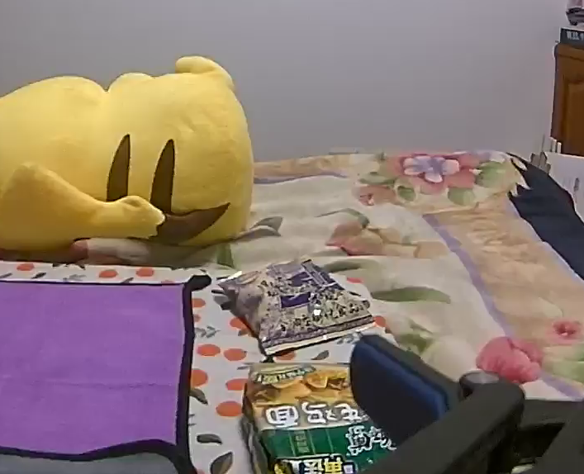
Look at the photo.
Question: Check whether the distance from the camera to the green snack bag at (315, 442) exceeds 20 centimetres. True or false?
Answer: True

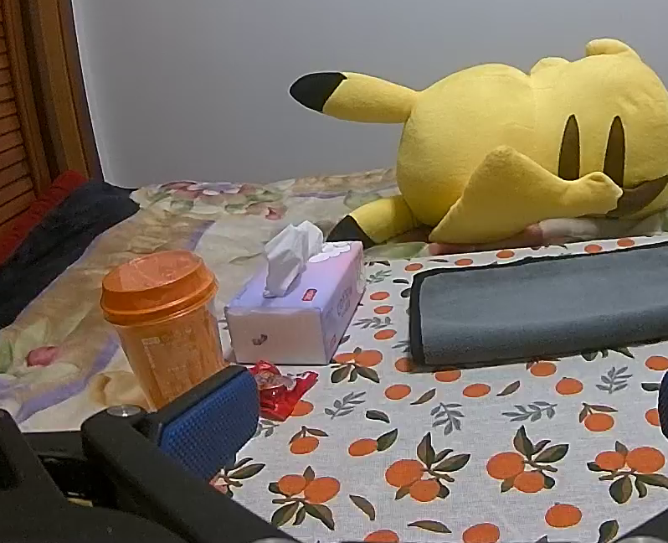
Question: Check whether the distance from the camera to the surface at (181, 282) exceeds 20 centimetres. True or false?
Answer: True

